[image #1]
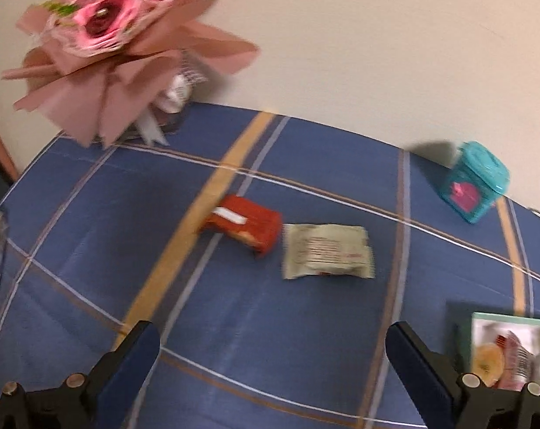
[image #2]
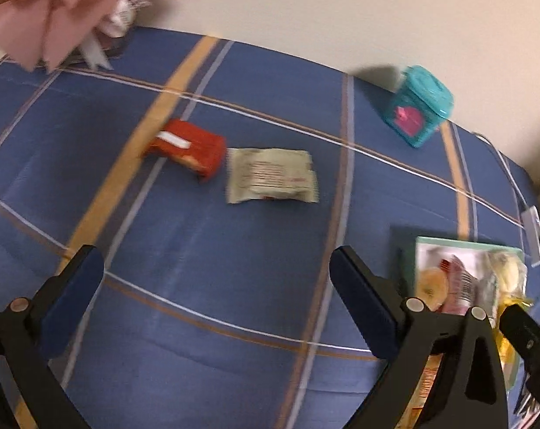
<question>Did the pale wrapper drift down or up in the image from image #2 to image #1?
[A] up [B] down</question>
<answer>B</answer>
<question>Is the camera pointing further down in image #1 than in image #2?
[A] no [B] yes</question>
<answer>A</answer>
